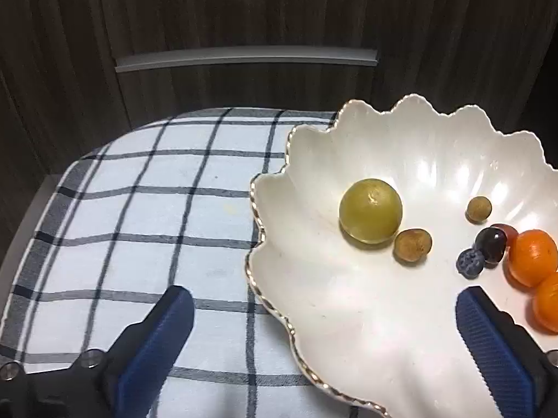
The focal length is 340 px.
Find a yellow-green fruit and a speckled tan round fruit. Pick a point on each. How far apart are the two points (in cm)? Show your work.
Yellow-green fruit: at (369, 212), depth ≈ 23.3 cm
Speckled tan round fruit: at (412, 244), depth ≈ 23.3 cm
Gap in the image plane ≈ 3.9 cm
Depth gap = 23.3 − 23.3 = 0.0 cm
Total distance = √(gap in the image plane² + depth gap²) = √(3.9² + 0.0²) = 3.9 cm
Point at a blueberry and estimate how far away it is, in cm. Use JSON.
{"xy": [470, 263], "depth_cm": 23.4}
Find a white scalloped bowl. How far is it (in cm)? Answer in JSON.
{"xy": [369, 323], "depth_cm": 21.3}
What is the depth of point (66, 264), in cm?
21.4
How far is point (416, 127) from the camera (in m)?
0.30
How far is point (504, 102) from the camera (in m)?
0.76
